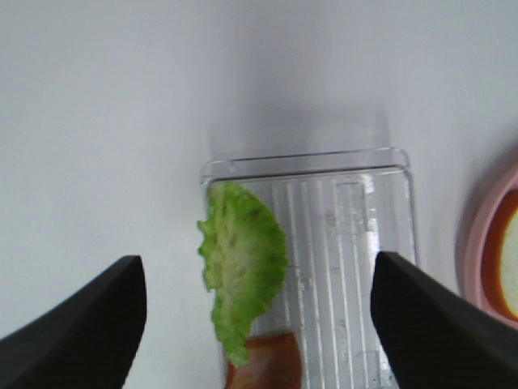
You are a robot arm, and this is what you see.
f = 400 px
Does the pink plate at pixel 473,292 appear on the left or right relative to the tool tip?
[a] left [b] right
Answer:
[b]
